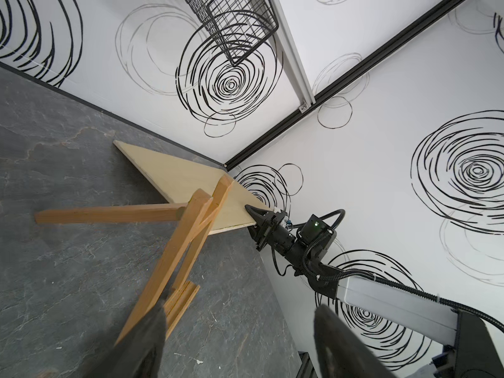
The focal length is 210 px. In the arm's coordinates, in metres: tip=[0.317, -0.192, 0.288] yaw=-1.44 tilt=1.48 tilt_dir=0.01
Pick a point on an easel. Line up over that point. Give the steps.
Easel: at (176, 246)
Going straight down, the gripper lands: below the picture
Gap right in the picture ≈ 0.005 m
Gap up in the picture ≈ 0.082 m
Picture right, in the arm's axes = (cos(yaw), sin(yaw)) = (cos(-1.44), sin(-1.44)) = (0.130, -0.991)
Picture up, in the arm's axes = (-sin(yaw), cos(yaw)) = (0.991, 0.130)
Move = gap right × picture right + gap up × picture up = 0.005 × (0.130, -0.991) + 0.082 × (0.991, 0.130) = (0.082, 0.006) m
New position = tip + move = (0.317, -0.192) + (0.082, 0.006) = (0.399, -0.186) m
Distance to move = √(0.082² + 0.006²) = 0.082 m
Lined up to begin with (within 0.02 m)? 0.082 ≥ 0.02, so no
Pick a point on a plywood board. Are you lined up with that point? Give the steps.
Plywood board: at (183, 176)
Going straight down, the gripper lands: below the picture
Gap right in the picture ≈ 0.040 m
Gap up in the picture ≈ 0.359 m
Picture right, in the arm's axes = (cos(yaw), sin(yaw)) = (cos(-1.44), sin(-1.44)) = (0.130, -0.991)
Picture up, in the arm's axes = (-sin(yaw), cos(yaw)) = (0.991, 0.130)
Move = gap right × picture right + gap up × picture up = 0.040 × (0.130, -0.991) + 0.359 × (0.991, 0.130) = (0.361, 0.007) m
New position = tip + move = (0.317, -0.192) + (0.361, 0.007) = (0.678, -0.185) m
Distance to move = √(0.361² + 0.007²) = 0.361 m
Lined up (within 0.02 m)? 0.361 ≥ 0.02, so no
